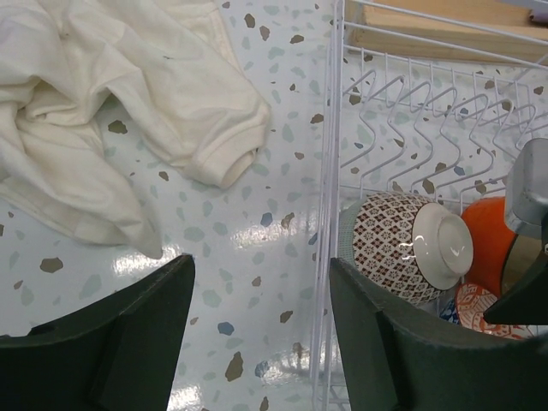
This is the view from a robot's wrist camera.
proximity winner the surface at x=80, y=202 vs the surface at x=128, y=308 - The surface at x=128, y=308
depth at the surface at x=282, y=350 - 0.324 meters
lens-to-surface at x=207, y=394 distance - 0.305 meters
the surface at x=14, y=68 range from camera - 0.264 meters
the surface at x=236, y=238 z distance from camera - 0.341 meters
